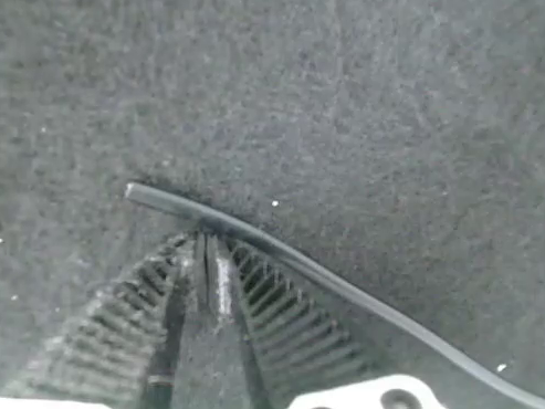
- Need depth of the black cloth at pixel [398, 53] from the camera.
(A) 50mm
(B) 107mm
(C) 233mm
- (B)
- Could you estimate how far the point at [272, 220] is from the camera?
(A) 118mm
(B) 75mm
(C) 30mm
(D) 47mm
- (A)
- Can you tell me which is farther away, the point at [300, 40] or the point at [349, 297]?
(A) the point at [300, 40]
(B) the point at [349, 297]
- (B)
